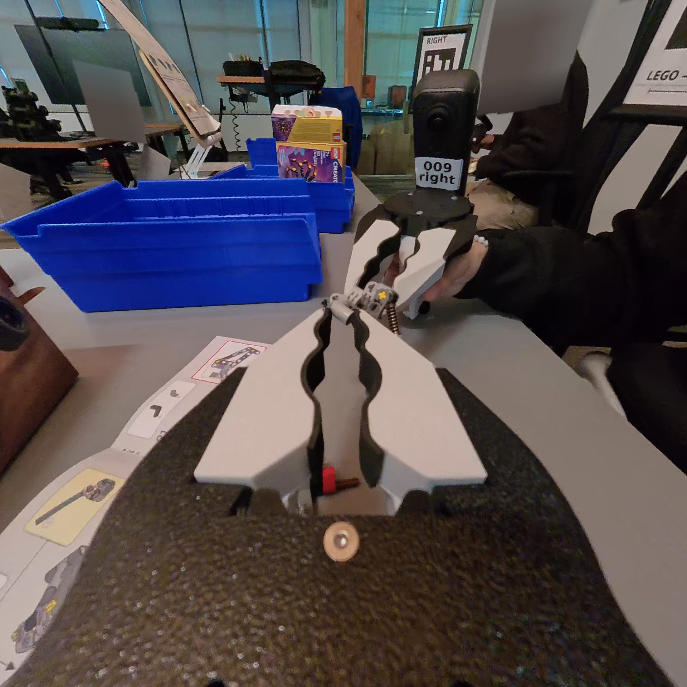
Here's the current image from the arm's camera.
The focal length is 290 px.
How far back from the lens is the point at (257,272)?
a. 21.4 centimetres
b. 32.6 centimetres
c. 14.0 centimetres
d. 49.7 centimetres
b
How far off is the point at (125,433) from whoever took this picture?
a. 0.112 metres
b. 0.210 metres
b
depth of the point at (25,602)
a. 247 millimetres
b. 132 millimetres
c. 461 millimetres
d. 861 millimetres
b
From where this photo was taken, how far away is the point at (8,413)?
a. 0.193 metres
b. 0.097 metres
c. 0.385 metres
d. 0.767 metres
a
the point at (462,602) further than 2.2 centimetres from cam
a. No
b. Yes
b
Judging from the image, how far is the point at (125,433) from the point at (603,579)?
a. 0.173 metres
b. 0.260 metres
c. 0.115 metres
b
